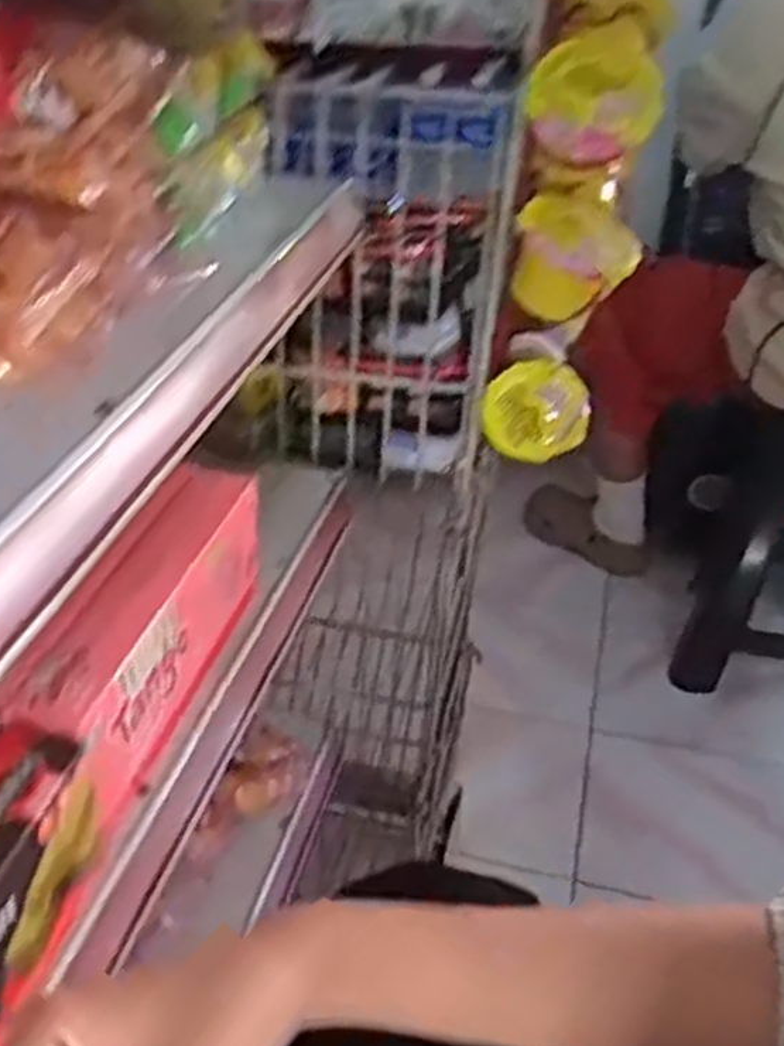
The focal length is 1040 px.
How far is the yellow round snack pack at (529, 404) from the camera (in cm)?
69.1
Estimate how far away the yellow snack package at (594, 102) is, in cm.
58.6
